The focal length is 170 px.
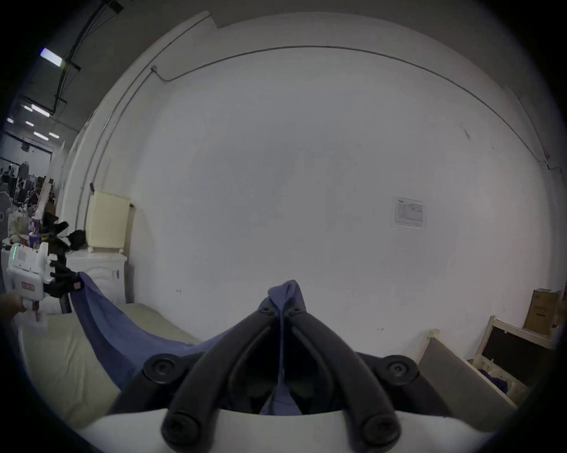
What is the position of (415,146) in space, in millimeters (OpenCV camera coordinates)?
(811, -494, 742)

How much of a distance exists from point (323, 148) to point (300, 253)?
59.4 centimetres

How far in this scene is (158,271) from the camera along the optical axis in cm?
99.6

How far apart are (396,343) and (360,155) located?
1084mm

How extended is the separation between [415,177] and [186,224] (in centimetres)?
143.4

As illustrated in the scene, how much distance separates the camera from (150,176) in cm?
113.7

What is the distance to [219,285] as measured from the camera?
880mm

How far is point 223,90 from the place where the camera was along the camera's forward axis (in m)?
1.103

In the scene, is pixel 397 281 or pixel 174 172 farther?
pixel 174 172

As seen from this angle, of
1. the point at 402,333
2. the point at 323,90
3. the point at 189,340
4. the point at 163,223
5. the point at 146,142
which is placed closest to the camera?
the point at 402,333

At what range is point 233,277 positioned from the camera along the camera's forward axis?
0.871 meters

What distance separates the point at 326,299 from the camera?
2.509ft

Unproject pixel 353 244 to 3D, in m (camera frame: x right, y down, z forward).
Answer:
(0.341, 0.086, 0.773)

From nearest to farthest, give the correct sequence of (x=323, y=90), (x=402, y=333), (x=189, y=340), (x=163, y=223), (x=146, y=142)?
(x=402, y=333)
(x=189, y=340)
(x=323, y=90)
(x=163, y=223)
(x=146, y=142)

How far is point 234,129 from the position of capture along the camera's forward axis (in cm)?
100.6

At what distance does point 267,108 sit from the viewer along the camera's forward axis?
0.977 metres

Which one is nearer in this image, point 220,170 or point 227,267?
point 227,267

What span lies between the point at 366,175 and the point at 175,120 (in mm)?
1708

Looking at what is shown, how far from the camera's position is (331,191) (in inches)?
32.48

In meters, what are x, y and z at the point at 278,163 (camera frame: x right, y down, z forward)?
(-0.028, -0.360, 0.904)

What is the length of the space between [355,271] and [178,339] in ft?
3.644

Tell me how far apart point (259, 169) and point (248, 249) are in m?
0.453

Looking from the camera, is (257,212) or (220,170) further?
(220,170)
